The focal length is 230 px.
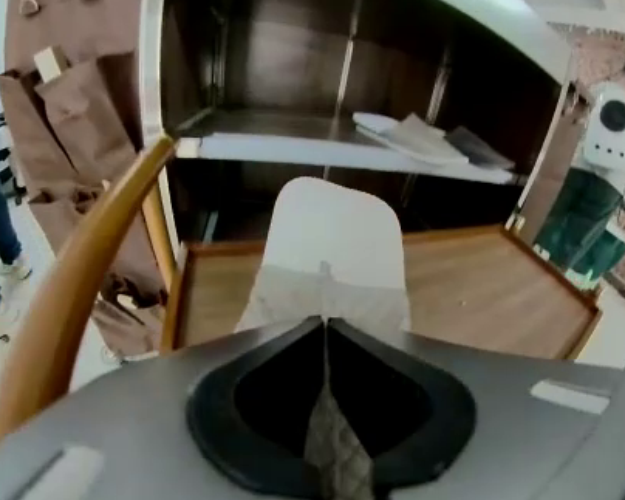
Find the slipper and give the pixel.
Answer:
(330, 248)

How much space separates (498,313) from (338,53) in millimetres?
723

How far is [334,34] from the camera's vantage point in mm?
478

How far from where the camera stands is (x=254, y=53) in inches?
18.97

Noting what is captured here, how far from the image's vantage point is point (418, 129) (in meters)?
0.36

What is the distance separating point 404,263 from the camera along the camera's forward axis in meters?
0.34

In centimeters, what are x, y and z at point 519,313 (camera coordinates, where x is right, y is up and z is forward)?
(31.4, -11.1, 28.8)

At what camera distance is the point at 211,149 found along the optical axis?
27.1 cm

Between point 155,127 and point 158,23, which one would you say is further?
point 155,127

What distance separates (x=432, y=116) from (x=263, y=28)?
2.062ft

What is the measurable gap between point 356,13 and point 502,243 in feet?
2.34

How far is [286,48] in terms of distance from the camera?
0.49 metres

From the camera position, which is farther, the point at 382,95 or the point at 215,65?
the point at 382,95

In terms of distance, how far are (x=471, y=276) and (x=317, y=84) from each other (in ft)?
2.04

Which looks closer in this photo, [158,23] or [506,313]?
[158,23]

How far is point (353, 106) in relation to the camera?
2.050 ft

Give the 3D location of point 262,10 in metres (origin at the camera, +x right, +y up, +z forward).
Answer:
(-0.144, 0.609, 0.407)

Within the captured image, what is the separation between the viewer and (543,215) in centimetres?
55.4
